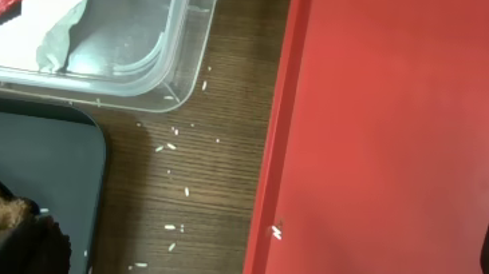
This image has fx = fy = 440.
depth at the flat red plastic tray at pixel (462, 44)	297 mm.
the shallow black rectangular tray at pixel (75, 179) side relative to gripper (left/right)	Left.
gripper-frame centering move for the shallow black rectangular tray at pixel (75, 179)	Left: 120 mm, then down: 94 mm.
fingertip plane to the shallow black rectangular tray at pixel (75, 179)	139 mm.
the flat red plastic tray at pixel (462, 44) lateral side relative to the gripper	Right.
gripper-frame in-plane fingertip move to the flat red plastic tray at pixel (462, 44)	Right: 129 mm, then down: 33 mm.
